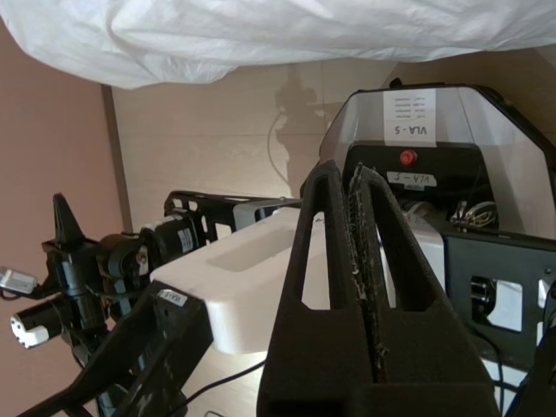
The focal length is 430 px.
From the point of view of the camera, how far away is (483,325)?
47.3cm

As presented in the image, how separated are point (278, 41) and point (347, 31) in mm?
141

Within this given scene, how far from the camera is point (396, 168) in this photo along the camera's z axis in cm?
79.5

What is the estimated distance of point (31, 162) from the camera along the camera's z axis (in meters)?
1.899

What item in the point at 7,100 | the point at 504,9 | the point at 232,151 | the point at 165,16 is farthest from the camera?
the point at 7,100

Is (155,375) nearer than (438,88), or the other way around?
(155,375)

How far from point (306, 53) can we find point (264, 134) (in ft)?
2.248

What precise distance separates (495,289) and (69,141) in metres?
1.980

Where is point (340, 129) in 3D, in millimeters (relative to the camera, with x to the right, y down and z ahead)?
(124, -160, 866)

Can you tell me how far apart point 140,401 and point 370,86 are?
928mm

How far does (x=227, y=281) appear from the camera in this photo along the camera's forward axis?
0.441m

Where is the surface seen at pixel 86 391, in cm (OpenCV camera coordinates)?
(-17.7, 16.9, 42.0)

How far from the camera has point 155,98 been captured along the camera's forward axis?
6.078 feet

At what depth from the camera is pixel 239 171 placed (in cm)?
158.1

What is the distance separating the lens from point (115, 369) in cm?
43.8

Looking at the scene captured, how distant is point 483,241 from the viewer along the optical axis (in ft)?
1.448

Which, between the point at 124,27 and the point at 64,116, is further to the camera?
the point at 64,116

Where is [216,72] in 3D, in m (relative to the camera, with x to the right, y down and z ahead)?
(-0.147, -0.322, 1.032)

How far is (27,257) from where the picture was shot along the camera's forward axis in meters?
1.951

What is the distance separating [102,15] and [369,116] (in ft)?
1.599

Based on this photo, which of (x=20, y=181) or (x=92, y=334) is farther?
(x=20, y=181)

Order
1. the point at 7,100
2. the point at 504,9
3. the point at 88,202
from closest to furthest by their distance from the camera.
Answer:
the point at 504,9 → the point at 7,100 → the point at 88,202

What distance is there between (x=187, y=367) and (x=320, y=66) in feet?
3.202
